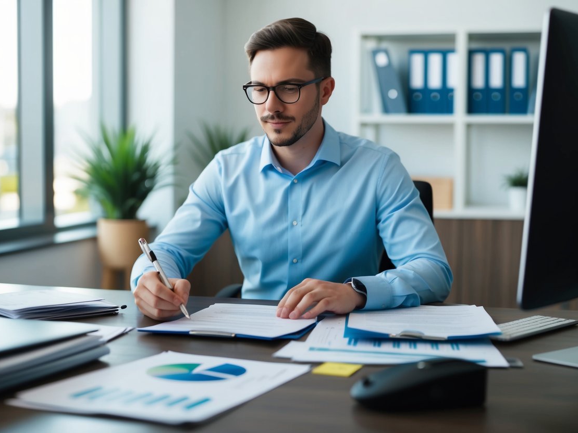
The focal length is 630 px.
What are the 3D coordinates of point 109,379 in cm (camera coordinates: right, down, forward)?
(-25, 23, 88)

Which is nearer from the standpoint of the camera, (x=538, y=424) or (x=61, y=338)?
(x=538, y=424)

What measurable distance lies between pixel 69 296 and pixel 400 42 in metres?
2.85

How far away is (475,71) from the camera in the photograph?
339cm

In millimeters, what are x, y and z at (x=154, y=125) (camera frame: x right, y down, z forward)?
(-769, -521, 3594)

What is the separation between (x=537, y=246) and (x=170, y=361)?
55cm

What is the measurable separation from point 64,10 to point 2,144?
850 mm

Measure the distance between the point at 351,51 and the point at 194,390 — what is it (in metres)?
3.34

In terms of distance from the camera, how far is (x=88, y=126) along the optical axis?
3.48m

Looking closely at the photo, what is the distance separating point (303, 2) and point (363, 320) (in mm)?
3160

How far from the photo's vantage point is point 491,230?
3290 mm

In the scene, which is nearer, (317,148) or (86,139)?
(317,148)

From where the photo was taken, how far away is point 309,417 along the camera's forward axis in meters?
0.76

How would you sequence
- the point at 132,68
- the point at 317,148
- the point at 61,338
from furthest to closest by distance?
1. the point at 132,68
2. the point at 317,148
3. the point at 61,338

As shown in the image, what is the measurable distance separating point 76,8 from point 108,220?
1.21 meters

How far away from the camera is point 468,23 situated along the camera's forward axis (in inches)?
144

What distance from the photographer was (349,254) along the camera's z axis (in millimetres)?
1789

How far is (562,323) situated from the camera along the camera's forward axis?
125 centimetres

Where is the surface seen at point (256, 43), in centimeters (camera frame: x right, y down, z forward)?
(-9, -48, 174)

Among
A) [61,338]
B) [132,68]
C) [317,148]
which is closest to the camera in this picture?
[61,338]

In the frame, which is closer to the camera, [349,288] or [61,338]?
[61,338]

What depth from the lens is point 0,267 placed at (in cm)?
253

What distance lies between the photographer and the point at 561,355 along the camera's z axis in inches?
40.1
